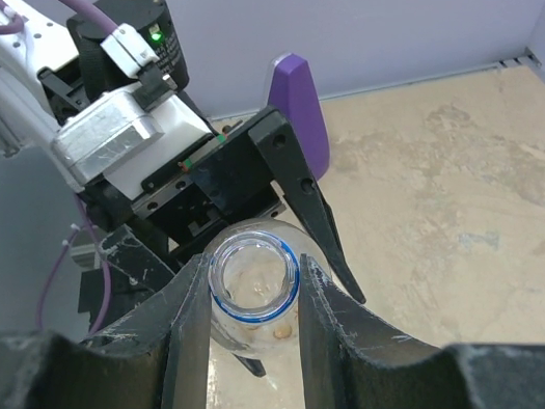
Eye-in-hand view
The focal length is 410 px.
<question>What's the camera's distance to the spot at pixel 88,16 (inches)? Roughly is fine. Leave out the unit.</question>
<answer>7</answer>
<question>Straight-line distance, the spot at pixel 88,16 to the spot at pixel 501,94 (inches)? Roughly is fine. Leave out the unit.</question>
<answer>30</answer>
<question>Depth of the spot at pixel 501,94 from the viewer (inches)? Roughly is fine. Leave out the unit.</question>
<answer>30</answer>
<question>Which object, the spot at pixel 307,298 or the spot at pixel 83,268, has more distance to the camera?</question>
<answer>spot at pixel 83,268</answer>
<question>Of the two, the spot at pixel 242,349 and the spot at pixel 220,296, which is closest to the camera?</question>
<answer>spot at pixel 220,296</answer>
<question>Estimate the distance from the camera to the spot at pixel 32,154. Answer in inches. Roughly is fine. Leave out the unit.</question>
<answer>30</answer>
